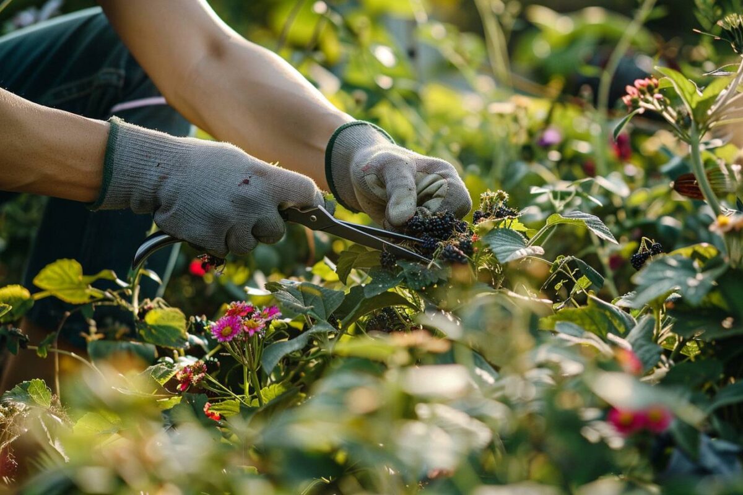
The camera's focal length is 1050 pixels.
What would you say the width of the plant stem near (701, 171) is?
About 7 mm.
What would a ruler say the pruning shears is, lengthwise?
About 216 mm.
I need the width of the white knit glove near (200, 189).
About 83 mm.
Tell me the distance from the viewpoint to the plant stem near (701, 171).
About 696 mm.
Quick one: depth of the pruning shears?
About 840 mm.
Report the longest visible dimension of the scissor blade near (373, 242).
About 86 mm.
